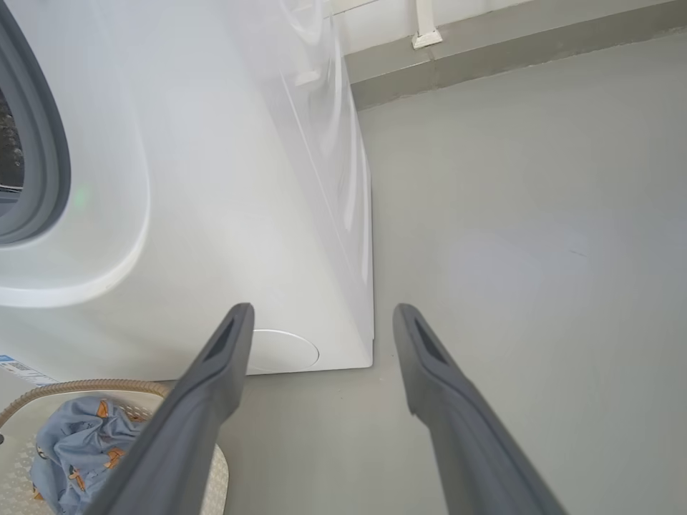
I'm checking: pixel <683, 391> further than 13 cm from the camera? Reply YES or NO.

YES

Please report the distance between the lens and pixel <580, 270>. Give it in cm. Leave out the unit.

42.8

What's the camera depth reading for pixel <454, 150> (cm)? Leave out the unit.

63.7

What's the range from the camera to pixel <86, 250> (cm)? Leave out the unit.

28.7

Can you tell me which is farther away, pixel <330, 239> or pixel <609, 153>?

pixel <609, 153>

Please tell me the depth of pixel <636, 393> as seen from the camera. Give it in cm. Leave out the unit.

33.0

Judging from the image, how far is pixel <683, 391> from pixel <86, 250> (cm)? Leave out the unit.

54.2

